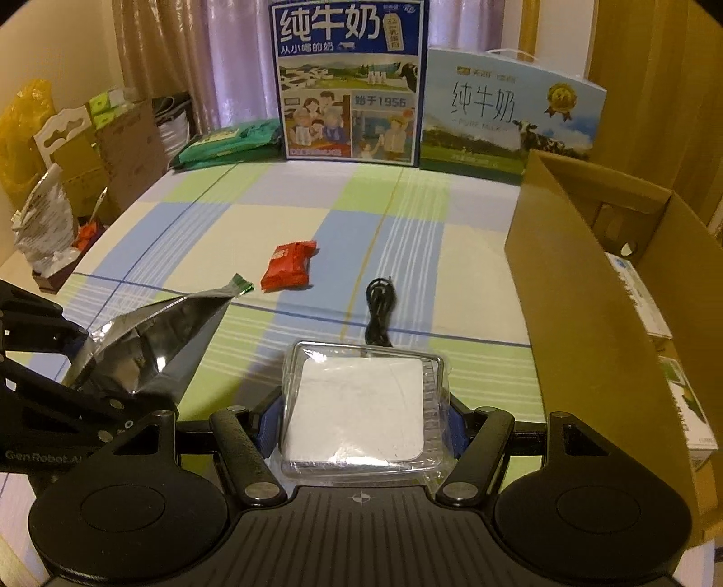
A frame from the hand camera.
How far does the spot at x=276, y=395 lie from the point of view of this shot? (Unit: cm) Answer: 12.1
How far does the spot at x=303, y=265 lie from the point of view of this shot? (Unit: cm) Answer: 32.8
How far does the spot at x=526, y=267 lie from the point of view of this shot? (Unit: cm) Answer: 29.1
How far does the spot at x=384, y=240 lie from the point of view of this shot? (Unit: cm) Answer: 37.4
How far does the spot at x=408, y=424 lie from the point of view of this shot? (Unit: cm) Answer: 10.9
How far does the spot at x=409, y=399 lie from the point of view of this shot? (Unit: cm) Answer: 11.7
